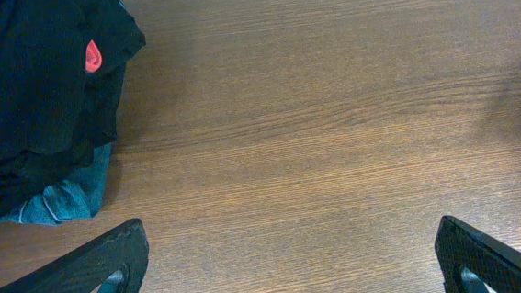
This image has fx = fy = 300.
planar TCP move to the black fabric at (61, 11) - 0.220 metres to the left / 0.049 metres up
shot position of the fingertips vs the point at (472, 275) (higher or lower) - higher
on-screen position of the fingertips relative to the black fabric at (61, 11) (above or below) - below
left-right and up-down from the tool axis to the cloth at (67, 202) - 0.234 metres to the left / 0.131 metres down
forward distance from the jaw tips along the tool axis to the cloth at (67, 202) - 0.169 metres
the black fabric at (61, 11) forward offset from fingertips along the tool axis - 0.228 metres
